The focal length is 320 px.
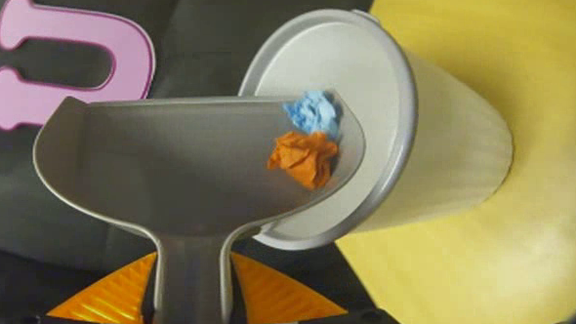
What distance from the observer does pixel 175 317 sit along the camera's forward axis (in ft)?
0.282

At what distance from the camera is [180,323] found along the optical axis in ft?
0.277

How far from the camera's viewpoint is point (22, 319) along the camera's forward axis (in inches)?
1.96

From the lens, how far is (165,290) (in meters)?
0.093

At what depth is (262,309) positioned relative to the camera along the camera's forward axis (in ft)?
0.292

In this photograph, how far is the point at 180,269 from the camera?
0.100 m

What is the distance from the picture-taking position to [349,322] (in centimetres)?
7.6

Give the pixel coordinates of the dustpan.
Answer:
[181,167]
